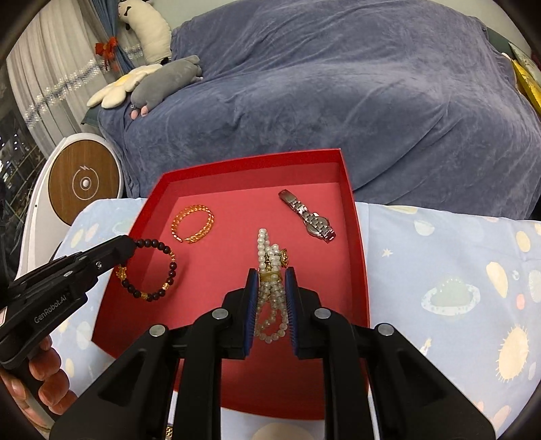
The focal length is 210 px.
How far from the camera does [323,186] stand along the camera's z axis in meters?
0.247

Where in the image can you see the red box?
(357, 234)

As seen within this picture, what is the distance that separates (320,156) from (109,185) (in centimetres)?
112.8

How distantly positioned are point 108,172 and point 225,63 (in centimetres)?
85.5

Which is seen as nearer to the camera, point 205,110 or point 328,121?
point 328,121

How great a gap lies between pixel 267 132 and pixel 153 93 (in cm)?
66.5

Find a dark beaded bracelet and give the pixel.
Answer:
[149, 269]

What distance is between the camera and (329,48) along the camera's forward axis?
0.645m

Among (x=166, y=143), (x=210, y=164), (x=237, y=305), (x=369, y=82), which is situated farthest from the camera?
(x=166, y=143)

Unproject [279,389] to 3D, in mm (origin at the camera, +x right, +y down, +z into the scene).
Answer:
(6, 131, 122)

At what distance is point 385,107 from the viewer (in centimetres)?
46.4

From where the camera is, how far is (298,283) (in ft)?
0.593

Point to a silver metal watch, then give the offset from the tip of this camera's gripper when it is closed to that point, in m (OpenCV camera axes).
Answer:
[308,217], offset (0.038, -0.039, 0.086)

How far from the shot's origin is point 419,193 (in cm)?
54.3

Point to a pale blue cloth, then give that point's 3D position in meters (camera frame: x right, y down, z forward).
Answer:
(440, 271), at (0.159, 0.049, 0.143)

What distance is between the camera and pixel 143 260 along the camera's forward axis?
21.9 centimetres

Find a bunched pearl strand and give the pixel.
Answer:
(269, 261)

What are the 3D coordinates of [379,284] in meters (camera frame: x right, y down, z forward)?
(0.094, 0.056, 0.158)

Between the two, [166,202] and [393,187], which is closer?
[166,202]

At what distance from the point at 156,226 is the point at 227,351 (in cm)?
23.2

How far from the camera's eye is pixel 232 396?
0.398 ft

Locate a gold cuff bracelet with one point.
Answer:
[193,224]

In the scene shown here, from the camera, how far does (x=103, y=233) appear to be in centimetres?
30.3
